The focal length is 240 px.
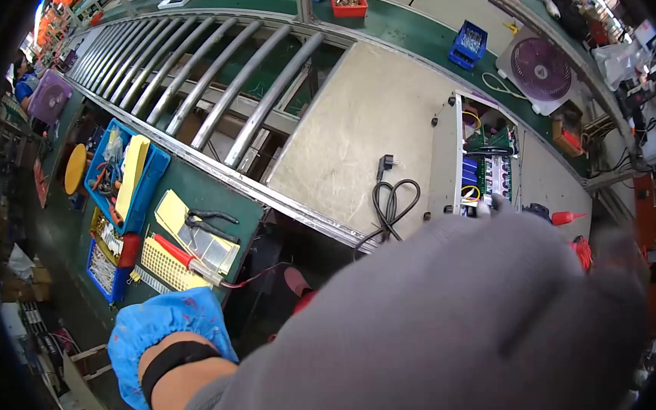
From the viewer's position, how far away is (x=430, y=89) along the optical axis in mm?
649

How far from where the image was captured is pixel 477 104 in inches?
20.25

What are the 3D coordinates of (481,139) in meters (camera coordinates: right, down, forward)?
(0.384, -0.165, 0.483)

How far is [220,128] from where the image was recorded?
4.121ft

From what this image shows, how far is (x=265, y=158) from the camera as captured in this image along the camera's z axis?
90.5cm

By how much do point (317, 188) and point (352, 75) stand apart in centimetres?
36.8

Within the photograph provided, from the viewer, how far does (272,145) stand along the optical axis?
91.5 centimetres

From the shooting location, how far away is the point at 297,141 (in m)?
0.62

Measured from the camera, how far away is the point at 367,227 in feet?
1.89

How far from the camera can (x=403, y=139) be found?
0.62m

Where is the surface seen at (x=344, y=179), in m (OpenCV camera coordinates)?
(0.042, -0.065, 0.601)

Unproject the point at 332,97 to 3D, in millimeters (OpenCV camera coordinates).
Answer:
(10, -311, 629)

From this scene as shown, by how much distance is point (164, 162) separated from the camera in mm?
576

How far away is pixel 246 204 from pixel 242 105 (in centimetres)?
57.3
